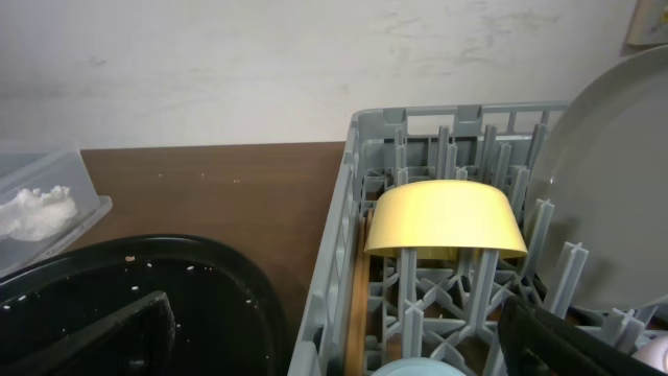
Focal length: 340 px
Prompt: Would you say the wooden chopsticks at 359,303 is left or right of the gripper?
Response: right

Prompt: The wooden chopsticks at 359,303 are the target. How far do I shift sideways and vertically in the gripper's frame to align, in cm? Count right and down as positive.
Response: (2.4, 14.0)

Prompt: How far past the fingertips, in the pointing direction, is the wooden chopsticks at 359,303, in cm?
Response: 15.1

